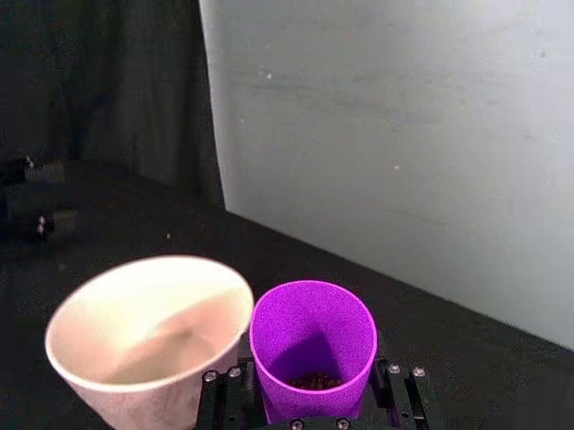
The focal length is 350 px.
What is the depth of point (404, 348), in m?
0.33
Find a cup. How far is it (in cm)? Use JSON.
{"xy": [134, 338], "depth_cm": 29.4}
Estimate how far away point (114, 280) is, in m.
0.28
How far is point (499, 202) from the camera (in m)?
0.59
